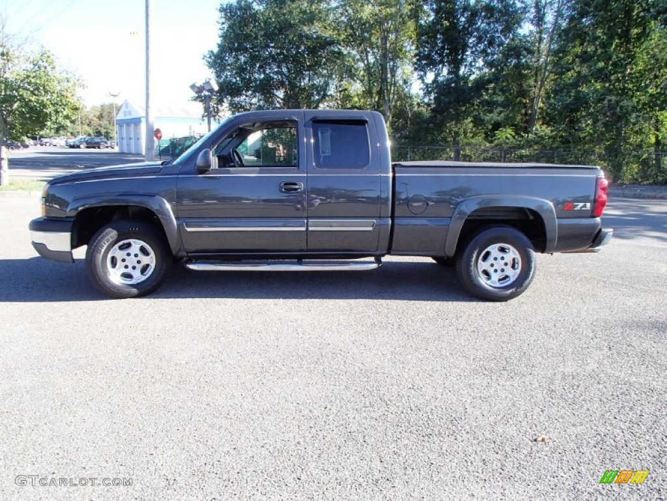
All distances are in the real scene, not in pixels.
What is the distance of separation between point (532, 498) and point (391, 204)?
11.2 feet

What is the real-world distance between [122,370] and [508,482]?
8.88ft

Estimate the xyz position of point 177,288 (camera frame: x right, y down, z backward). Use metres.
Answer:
(-1.79, 0.43, -5.94)

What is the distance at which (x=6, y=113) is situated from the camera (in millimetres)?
14227

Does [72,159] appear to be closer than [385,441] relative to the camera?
No

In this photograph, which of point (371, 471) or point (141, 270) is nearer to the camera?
point (371, 471)

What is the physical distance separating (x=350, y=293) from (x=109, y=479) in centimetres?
352

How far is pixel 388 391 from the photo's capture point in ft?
11.5

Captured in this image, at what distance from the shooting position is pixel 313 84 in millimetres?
30766

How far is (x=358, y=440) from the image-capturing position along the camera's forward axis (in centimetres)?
295

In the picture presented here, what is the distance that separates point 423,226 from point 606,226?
7.24 meters

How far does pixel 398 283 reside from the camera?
6250mm

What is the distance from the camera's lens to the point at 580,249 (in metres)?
5.65

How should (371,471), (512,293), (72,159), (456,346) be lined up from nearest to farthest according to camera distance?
(371,471) < (456,346) < (512,293) < (72,159)

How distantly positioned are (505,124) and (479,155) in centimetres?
414

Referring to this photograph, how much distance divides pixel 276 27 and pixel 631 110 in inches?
706

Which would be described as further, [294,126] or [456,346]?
[294,126]

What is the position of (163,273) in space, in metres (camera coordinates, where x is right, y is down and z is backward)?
(-1.82, 0.25, -5.56)

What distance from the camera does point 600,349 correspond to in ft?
14.0

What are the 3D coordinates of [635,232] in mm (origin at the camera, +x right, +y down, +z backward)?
(5817, -345, -9992)

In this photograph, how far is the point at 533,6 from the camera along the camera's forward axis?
91.5ft

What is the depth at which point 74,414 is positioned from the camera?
3.18m

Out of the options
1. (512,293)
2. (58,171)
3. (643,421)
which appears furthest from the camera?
(58,171)
